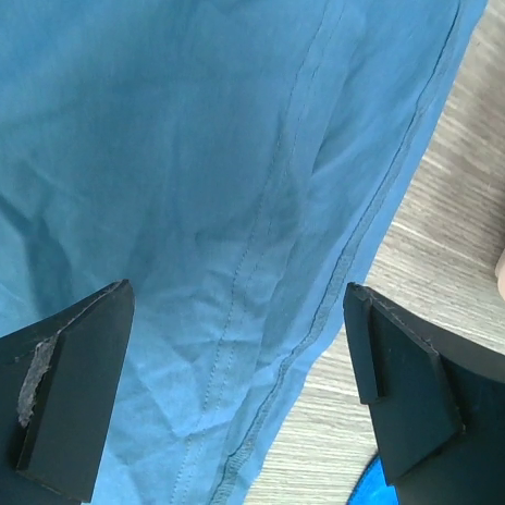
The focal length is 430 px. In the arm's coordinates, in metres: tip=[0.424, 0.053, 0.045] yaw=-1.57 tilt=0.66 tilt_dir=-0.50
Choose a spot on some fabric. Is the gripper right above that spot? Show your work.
Fabric: at (210, 143)
Spot straight below the gripper: (222, 275)
Error right in the picture ≈ -0.004 m
Error up in the picture ≈ 0.050 m
Picture right, in the arm's axes = (cos(yaw), sin(yaw)) = (cos(-1.57), sin(-1.57)) = (0.001, -1.000)
Picture up, in the arm's axes = (-sin(yaw), cos(yaw)) = (1.000, 0.001)
Move = error right · picture right + error up · picture up = -0.004 · (0.001, -1.000) + 0.050 · (1.000, 0.001) = (0.050, 0.004) m
New position = tip + move = (0.424, 0.053) + (0.050, 0.004) = (0.474, 0.057) m
Length of the move = √(0.050² + 0.004²) = 0.050 m
Lined up (within 0.02 m)? 0.050 ≥ 0.02, so no
